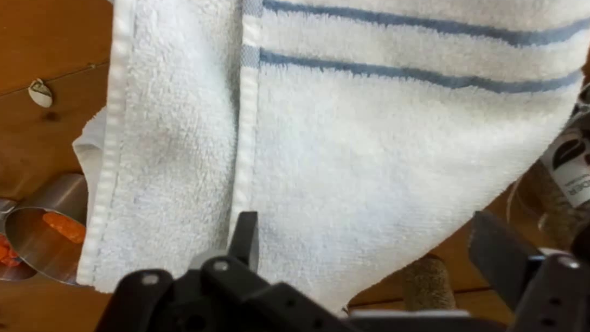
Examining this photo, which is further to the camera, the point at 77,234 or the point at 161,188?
the point at 77,234

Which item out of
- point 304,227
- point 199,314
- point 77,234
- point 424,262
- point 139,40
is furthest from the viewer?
point 424,262

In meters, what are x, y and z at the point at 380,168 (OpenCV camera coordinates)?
(0.040, 0.001, 0.186)

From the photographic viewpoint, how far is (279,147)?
0.18m

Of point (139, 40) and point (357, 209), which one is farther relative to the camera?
point (357, 209)

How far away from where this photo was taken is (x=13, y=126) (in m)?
0.27

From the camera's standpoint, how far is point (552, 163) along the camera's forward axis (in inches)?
8.65

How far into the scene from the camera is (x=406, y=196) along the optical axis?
187 millimetres

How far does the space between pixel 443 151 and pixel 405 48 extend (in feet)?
0.17

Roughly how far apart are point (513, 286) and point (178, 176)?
0.13m

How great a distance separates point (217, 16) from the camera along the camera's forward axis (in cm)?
17.5

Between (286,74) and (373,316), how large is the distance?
11.7 centimetres

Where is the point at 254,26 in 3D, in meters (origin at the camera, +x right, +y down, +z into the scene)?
(-0.018, -0.061, 0.174)

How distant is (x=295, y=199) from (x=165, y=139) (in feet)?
0.20

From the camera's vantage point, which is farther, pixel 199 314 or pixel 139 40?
pixel 139 40

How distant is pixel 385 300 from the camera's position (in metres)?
0.42

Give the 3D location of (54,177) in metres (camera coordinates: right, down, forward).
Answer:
(-0.185, 0.009, 0.304)

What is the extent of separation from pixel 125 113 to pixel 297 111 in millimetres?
73

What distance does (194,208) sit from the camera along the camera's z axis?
6.85 inches

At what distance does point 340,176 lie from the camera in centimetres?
18.4

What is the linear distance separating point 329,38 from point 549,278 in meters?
0.12

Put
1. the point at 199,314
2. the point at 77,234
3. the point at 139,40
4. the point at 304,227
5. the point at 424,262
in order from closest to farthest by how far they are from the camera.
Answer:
the point at 199,314
the point at 139,40
the point at 304,227
the point at 77,234
the point at 424,262

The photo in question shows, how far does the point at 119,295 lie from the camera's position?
10.0 cm
